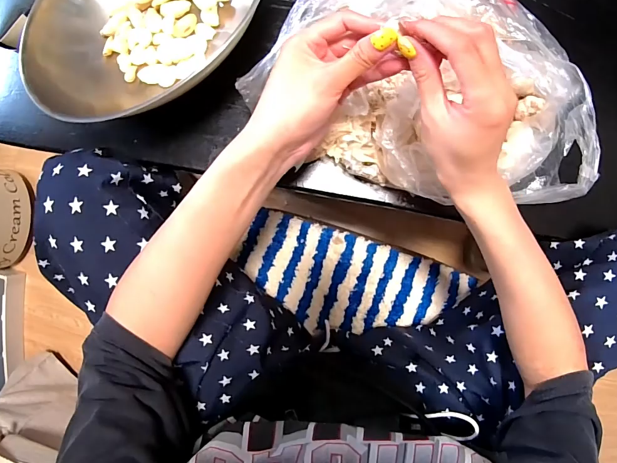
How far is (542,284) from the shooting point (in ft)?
0.853

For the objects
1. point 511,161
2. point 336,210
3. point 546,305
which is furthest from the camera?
point 336,210

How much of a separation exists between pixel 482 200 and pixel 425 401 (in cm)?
25.9

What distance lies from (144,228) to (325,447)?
233 millimetres

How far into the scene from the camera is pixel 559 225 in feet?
1.200

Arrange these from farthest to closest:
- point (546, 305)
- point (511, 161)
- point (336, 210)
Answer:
point (336, 210)
point (511, 161)
point (546, 305)

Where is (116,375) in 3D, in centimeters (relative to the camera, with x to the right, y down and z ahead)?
(-14.9, 10.3, 25.4)

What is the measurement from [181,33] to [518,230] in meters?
0.361

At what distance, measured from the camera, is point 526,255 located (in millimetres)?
259

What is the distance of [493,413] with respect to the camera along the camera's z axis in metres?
0.344

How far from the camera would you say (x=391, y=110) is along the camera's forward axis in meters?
0.302

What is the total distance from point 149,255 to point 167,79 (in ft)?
0.602

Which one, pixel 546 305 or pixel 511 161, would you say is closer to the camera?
pixel 546 305

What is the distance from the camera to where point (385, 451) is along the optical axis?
0.228 m

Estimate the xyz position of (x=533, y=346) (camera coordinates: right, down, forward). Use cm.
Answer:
(18.7, 9.0, 27.0)

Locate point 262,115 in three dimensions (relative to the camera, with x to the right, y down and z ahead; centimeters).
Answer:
(-3.0, -7.6, 24.2)

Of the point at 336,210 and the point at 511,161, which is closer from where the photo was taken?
the point at 511,161

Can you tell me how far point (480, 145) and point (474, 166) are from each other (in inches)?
0.77

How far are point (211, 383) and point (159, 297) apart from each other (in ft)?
0.471

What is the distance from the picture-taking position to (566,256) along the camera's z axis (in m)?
0.355

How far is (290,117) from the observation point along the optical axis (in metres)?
0.235

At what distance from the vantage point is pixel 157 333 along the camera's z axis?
27.8 cm
